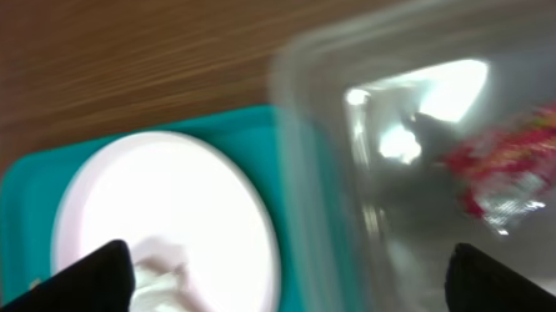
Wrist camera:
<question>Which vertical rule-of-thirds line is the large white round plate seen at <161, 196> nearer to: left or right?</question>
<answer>left</answer>
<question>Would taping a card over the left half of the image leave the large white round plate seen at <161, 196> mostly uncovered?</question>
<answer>no</answer>
